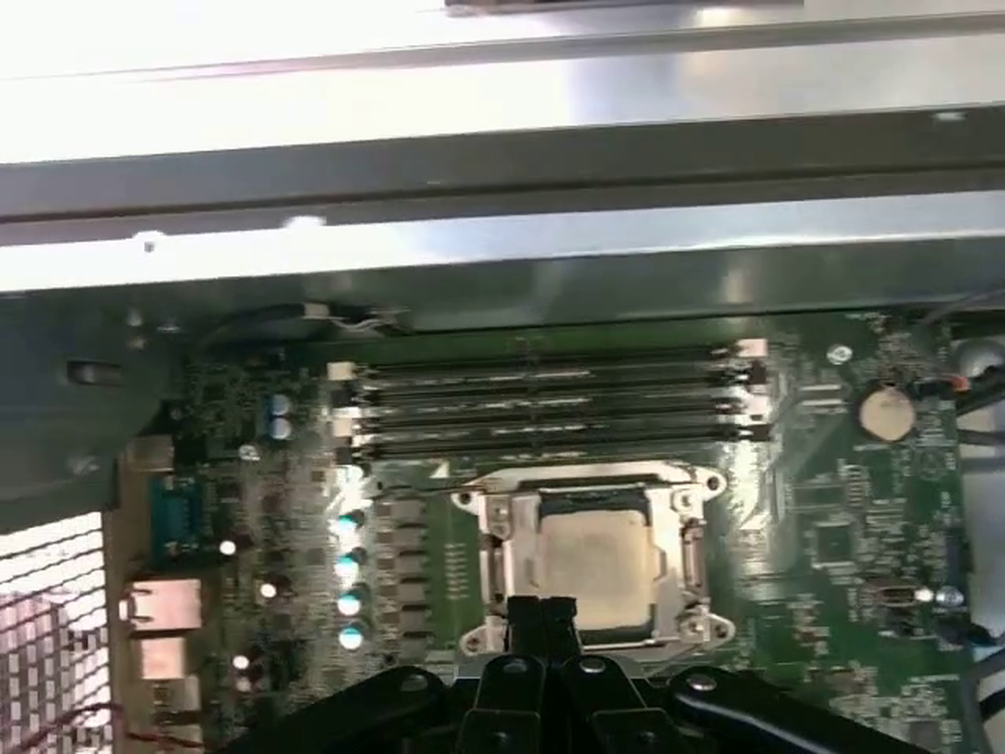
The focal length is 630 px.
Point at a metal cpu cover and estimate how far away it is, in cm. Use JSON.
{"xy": [608, 534], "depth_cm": 22.8}
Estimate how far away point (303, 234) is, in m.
0.090
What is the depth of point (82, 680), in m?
0.187
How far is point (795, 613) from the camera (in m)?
0.234
